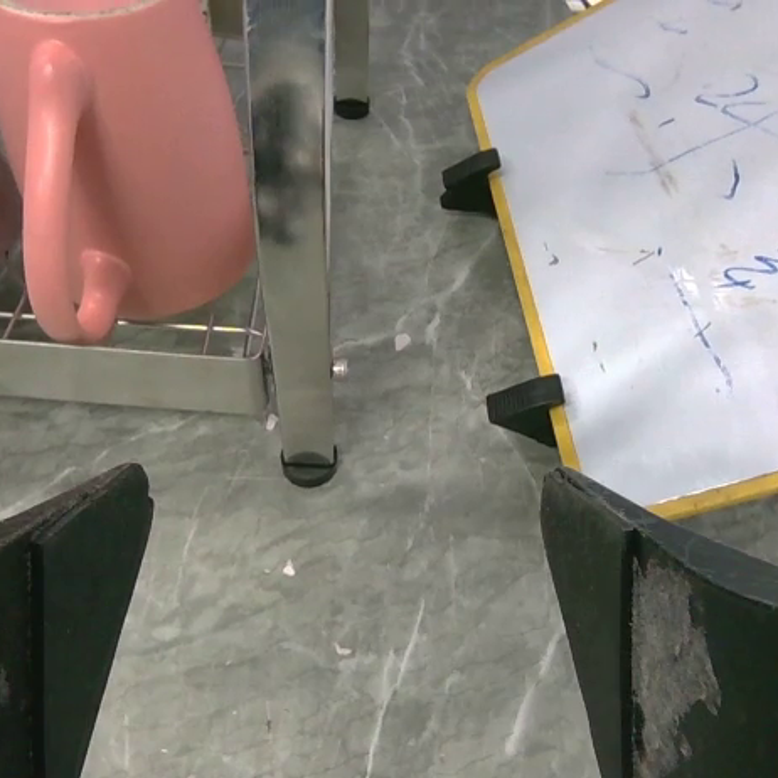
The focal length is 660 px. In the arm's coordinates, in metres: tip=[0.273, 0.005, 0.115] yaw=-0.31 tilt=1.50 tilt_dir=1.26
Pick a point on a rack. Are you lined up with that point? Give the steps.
Rack: at (290, 219)
Going straight down, the gripper lands at: (349, 621)
Error right in the picture ≈ -0.019 m
Error up in the picture ≈ 0.064 m
Picture right, in the arm's axes = (cos(yaw), sin(yaw)) = (cos(-0.31), sin(-0.31)) = (0.952, -0.305)
Picture up, in the arm's axes = (-sin(yaw), cos(yaw)) = (0.305, 0.952)
Move = error right * picture right + error up * picture up = -0.019 * (0.952, -0.305) + 0.064 * (0.305, 0.952) = (0.001, 0.067) m
Goal = tip + move = (0.273, 0.005) + (0.001, 0.067) = (0.274, 0.072) m
Distance to move = sqrt(0.001^2 + 0.067^2) = 0.067 m
Lined up (within 0.02 m)? 0.067 >= 0.02, so no
